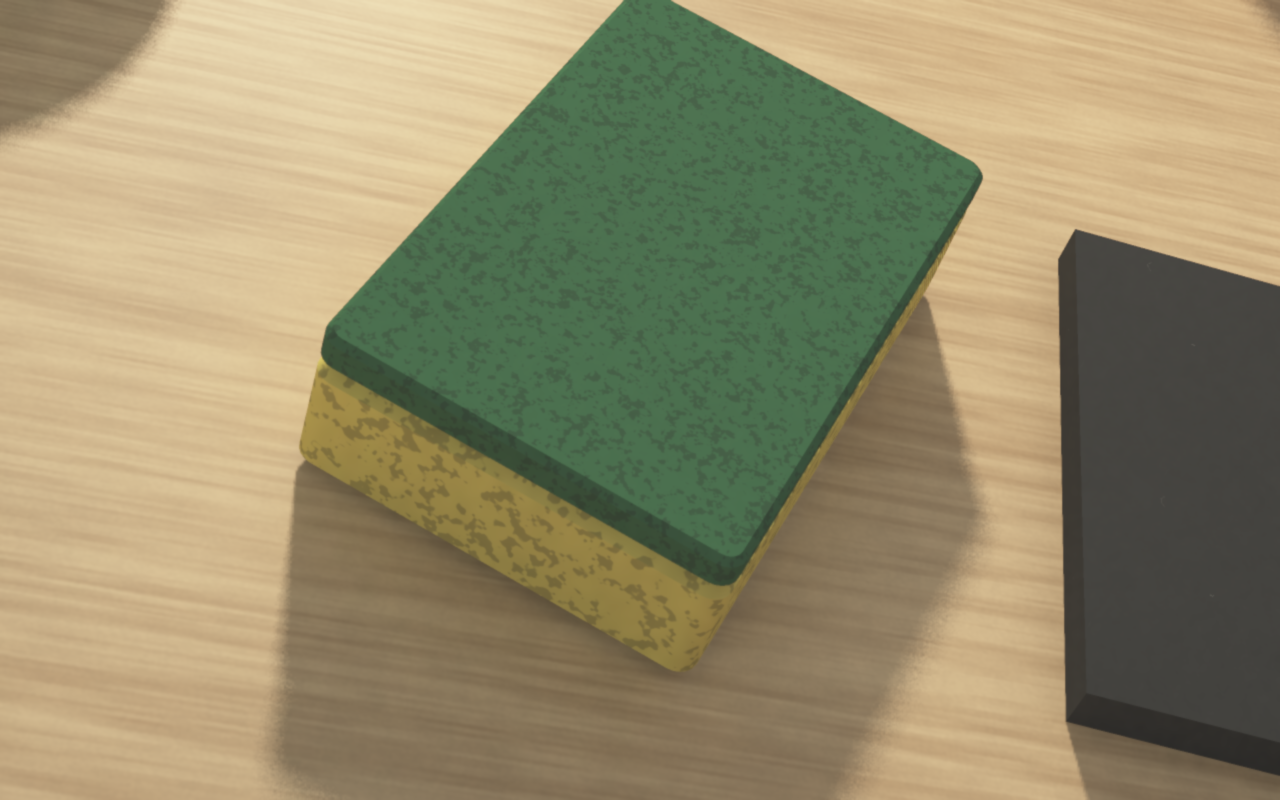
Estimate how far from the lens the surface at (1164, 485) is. approximately 34.2 centimeters
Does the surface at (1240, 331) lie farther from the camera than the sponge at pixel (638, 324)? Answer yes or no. yes
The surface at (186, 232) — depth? approximately 33.4 centimeters
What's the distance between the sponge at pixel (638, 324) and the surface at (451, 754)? approximately 6.3 centimeters
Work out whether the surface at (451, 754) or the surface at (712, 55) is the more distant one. the surface at (712, 55)
